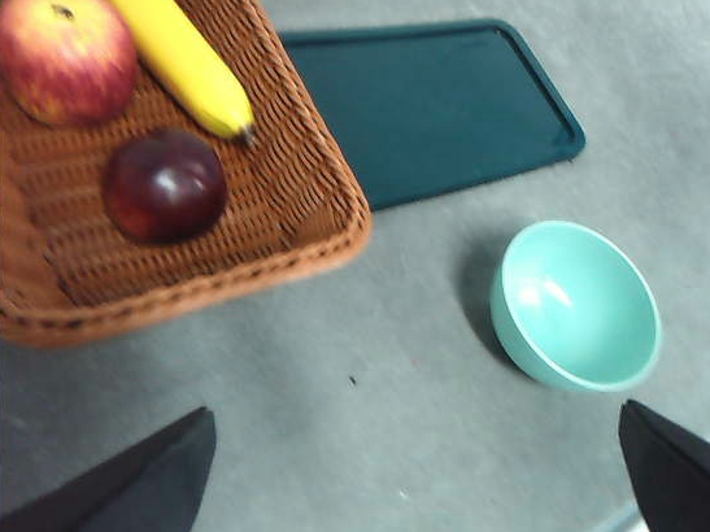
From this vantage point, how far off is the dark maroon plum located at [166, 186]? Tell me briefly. About 29.8 centimetres from the camera.
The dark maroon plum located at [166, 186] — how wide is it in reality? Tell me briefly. About 6.3 centimetres, judging by the image.
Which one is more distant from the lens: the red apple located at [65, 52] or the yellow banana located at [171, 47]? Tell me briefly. The yellow banana is the farther one.
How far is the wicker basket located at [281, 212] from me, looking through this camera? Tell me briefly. Estimated at 37.9 centimetres.
